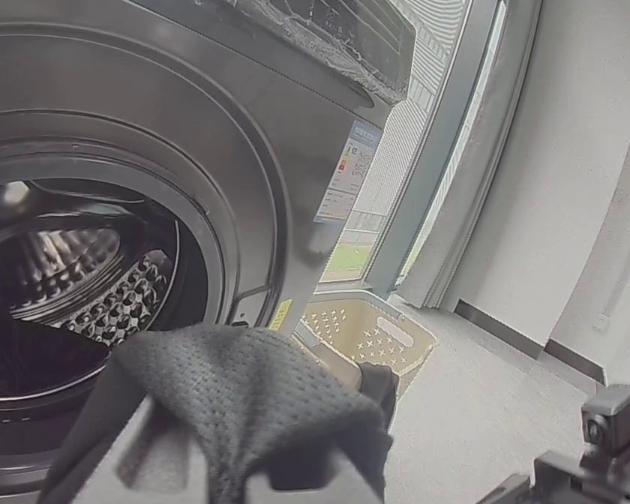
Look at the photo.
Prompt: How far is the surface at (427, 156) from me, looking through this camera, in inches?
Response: About 76.9 inches

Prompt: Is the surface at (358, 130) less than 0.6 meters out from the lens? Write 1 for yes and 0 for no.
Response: 1

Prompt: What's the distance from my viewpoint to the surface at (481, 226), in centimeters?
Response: About 228.2 centimeters

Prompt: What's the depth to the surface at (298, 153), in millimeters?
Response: About 337 millimeters

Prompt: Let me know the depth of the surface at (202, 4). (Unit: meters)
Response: About 0.196 meters

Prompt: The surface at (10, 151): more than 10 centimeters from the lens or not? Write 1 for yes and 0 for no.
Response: 1

